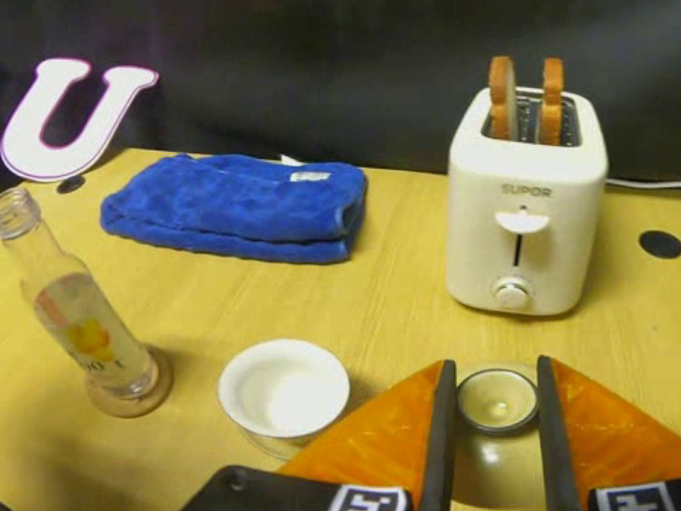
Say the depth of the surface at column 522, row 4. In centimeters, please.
The distance between the lens and the surface at column 522, row 4 is 42.9cm.

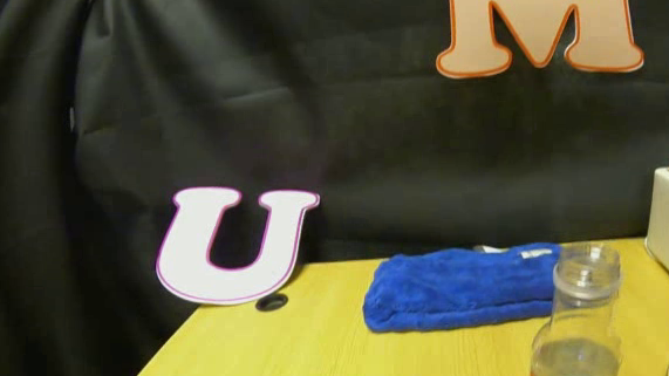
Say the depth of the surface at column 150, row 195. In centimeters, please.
The distance between the lens and the surface at column 150, row 195 is 73.1cm.

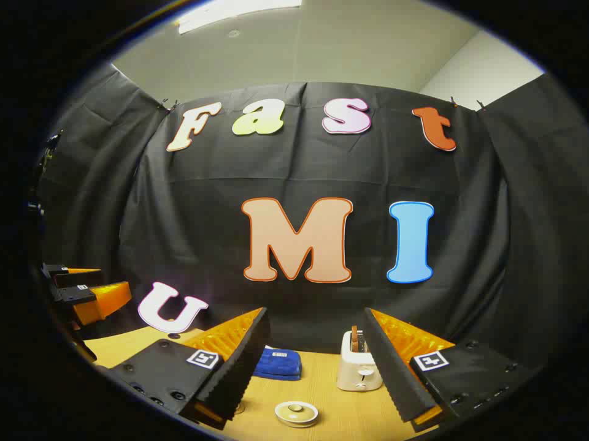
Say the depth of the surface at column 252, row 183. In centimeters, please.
The distance between the lens and the surface at column 252, row 183 is 71.7cm.

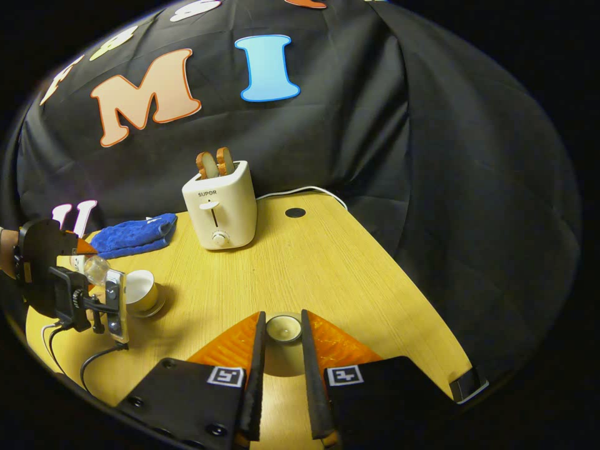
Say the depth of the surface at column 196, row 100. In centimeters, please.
The distance between the lens and the surface at column 196, row 100 is 43.4cm.

